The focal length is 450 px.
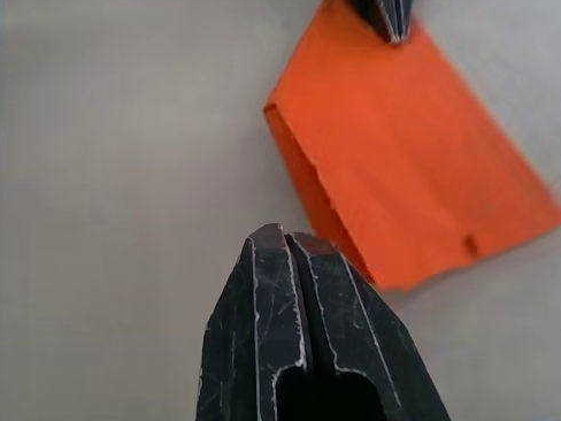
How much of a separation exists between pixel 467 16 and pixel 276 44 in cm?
7.6

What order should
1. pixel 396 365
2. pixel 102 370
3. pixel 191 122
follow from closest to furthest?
pixel 396 365
pixel 102 370
pixel 191 122

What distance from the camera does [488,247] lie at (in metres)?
0.14

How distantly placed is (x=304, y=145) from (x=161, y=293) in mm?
66

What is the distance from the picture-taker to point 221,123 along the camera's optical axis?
0.508 feet

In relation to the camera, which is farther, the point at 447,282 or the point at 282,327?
the point at 447,282

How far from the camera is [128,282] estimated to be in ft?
0.43

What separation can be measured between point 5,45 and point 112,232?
0.312ft

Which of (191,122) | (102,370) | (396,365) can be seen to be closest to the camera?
(396,365)

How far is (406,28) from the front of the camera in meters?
0.17

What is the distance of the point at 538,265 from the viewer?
139 mm

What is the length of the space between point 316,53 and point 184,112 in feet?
0.18

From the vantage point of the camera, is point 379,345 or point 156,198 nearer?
point 379,345

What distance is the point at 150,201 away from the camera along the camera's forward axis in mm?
143

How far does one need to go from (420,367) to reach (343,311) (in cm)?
1.2

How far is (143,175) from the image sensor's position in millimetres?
147

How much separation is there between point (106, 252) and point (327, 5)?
12.8 centimetres

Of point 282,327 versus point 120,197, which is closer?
point 282,327

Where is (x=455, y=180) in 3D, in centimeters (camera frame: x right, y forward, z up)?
(5.8, 15.1, 1.0)

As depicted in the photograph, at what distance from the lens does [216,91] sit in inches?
6.33

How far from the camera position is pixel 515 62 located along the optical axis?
0.547 feet

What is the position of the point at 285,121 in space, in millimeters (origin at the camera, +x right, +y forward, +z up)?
(2, 155, 31)

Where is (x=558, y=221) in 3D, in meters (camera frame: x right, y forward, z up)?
(0.086, 0.143, -0.003)
